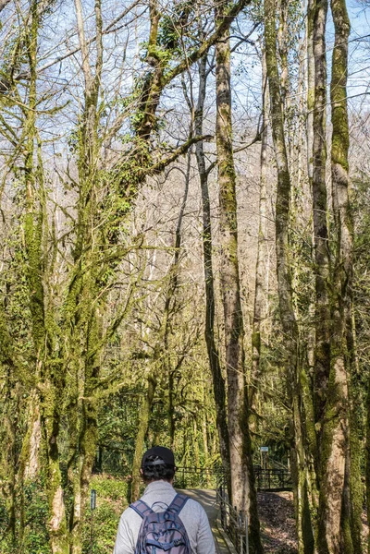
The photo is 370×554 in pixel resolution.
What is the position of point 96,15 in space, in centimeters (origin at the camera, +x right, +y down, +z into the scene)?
(-137, -408, 909)

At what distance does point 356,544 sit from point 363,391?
7110 mm

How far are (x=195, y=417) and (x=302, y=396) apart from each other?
1365 cm

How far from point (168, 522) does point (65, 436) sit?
72.4 feet

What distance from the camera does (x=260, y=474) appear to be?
27500 millimetres

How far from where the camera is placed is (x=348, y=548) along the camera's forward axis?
843cm

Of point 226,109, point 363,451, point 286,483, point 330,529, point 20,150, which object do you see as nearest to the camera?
point 20,150

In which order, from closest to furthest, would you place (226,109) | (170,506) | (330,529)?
1. (170,506)
2. (330,529)
3. (226,109)

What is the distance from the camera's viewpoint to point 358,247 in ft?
40.7

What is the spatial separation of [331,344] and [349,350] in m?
1.24

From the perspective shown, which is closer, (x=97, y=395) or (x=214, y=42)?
(x=97, y=395)

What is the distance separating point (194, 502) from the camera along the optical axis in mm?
2875

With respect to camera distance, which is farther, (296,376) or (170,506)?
(296,376)

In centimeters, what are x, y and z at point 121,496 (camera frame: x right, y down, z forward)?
(-216, 748, 1991)

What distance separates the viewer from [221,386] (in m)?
14.4

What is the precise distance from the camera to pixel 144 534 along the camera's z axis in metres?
2.74

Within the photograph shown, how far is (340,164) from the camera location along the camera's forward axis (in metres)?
9.62

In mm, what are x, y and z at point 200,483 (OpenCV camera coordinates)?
(693, 9393, 26547)

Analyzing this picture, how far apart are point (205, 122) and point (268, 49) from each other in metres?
6.29

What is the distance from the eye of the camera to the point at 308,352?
1792 centimetres

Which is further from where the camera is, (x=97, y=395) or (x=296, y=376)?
(x=296, y=376)

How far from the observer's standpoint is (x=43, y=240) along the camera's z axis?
6938 millimetres

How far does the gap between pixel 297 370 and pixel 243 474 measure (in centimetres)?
339
